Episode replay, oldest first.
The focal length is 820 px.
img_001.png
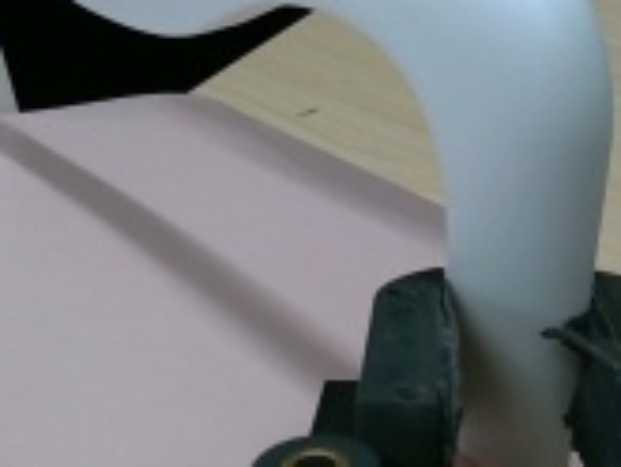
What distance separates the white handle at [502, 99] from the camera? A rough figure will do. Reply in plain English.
The scene depth at the white handle at [502, 99] is 8 cm.
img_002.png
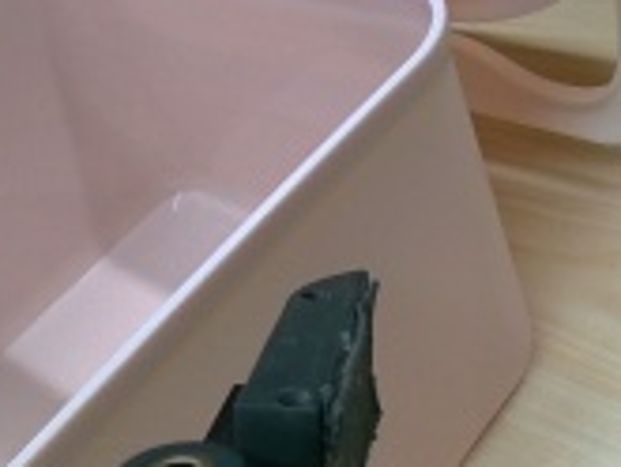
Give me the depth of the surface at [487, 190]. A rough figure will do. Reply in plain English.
The range from the camera to the surface at [487, 190] is 21 cm.
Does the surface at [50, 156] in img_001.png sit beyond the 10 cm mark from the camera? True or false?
true
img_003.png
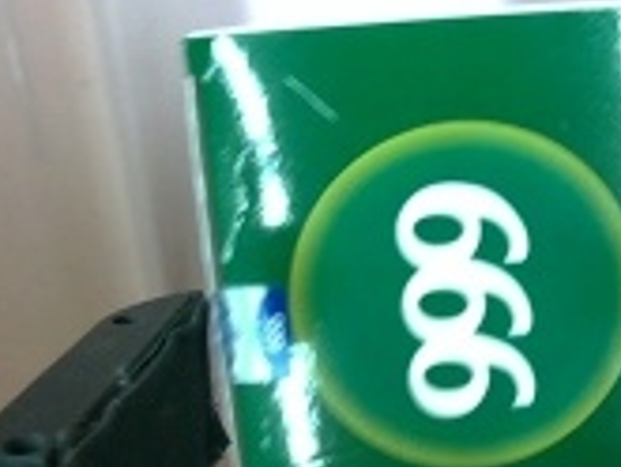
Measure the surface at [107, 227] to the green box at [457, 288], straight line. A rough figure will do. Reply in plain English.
The Euclidean distance from the surface at [107, 227] to the green box at [457, 288] measures 14 cm.
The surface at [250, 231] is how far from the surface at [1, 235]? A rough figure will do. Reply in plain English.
As the crow flies, the surface at [1, 235] to the surface at [250, 231] is 14 cm.
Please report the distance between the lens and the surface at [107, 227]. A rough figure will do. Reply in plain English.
The depth of the surface at [107, 227] is 21 cm.
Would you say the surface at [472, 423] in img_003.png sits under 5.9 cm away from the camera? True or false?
false
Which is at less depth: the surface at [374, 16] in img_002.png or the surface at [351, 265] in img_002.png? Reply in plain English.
Out of the surface at [374, 16] in img_002.png and the surface at [351, 265] in img_002.png, closest to the camera is the surface at [351, 265] in img_002.png.
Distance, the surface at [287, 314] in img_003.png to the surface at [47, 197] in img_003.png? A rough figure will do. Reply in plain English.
The 3D distance between the surface at [287, 314] in img_003.png and the surface at [47, 197] in img_003.png comes to 14 cm.
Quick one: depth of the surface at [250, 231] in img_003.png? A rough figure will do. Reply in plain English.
From where the picture was taken, the surface at [250, 231] in img_003.png is about 9 cm away.
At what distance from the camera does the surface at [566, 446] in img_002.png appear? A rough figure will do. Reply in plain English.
The distance from the camera to the surface at [566, 446] in img_002.png is 23 cm.
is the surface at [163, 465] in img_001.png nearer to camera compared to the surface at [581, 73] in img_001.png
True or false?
false
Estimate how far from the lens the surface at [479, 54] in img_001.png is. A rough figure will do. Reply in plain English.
The distance between the lens and the surface at [479, 54] in img_001.png is 8 cm.
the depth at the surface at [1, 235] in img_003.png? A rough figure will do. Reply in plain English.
The surface at [1, 235] in img_003.png appears at a camera distance of 21 cm.
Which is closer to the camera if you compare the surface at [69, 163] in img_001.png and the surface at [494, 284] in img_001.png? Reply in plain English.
When the surface at [69, 163] in img_001.png and the surface at [494, 284] in img_001.png are compared by distance to the camera, the closer is the surface at [494, 284] in img_001.png.
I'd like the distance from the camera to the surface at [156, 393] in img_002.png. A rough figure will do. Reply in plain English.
The camera's distance to the surface at [156, 393] in img_002.png comes out to 15 cm.
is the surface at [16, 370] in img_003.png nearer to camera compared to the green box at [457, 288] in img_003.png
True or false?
false
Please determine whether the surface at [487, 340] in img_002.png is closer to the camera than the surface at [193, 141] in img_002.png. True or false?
true
